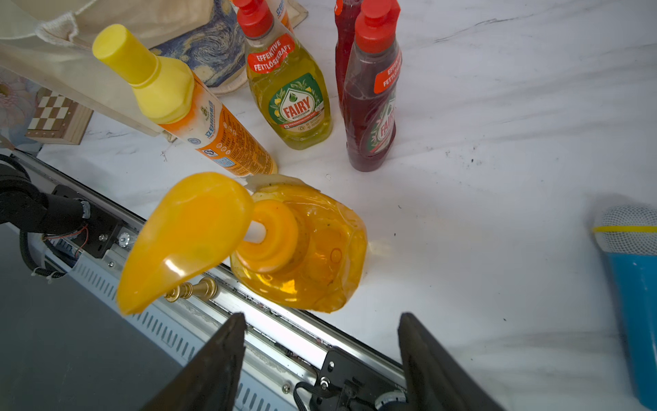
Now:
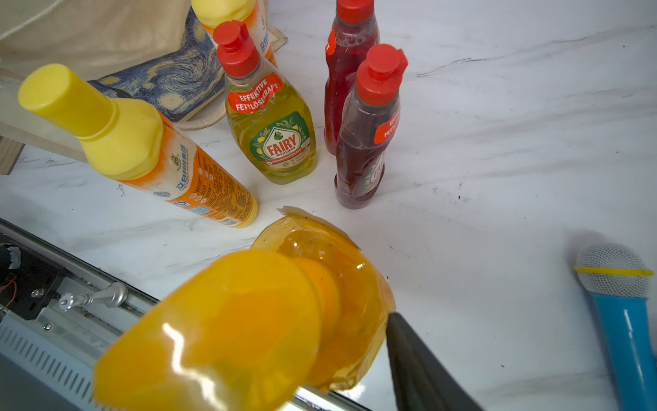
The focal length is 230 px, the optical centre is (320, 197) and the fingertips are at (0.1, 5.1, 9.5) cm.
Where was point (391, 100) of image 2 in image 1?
[388, 46]
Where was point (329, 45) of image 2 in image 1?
[337, 6]
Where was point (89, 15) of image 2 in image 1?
out of view
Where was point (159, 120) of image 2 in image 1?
[191, 76]
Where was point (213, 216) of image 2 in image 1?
[236, 170]
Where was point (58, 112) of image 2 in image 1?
[118, 61]
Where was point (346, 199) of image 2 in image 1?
[356, 159]
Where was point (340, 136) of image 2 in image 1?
[345, 89]
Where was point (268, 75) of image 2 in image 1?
[281, 36]
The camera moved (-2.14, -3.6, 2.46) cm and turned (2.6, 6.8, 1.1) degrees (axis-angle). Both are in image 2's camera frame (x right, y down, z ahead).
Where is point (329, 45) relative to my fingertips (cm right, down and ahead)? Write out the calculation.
In image 1: (337, 6)
Lens distortion: small
Without the rotation = (337, 6) rotated by (-2.6, -6.8, -1.1) degrees = (306, 23)
Parallax in x = 306 - 329 = -23 px
Pixels from centre = 306 - 320 = -14 px
Depth = (focal length * move right - pixels from centre * move ahead) / parallax = (230 * (-2.14) - (-14) * 2.46) / (-23) = (-492.2 - (-34.44)) / (-23) = -457.76 / (-23) = 19.9 cm
Right of the camera ≈ 0.8 cm
Down from the camera ≈ -12.2 cm
Offset = (right, down, depth) - fingertips = (0.8, -12.2, 19.9) - (0.1, 5.1, 9.5) = (0.7, -17.3, 10.4) cm
Between the fingers? no
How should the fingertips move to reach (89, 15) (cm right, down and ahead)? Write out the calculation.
In image 1: out of view, so can't triangulate
Estimated depth ≈ 16.2 cm
Right of the camera ≈ -16.4 cm
Down from the camera ≈ -11.9 cm
Offset = (right, down, depth) - fingertips = (-16.4, -11.9, 16.2) - (0.1, 5.1, 9.5) = (-16.5, -17.0, 6.7) cm
Between the fingers? no
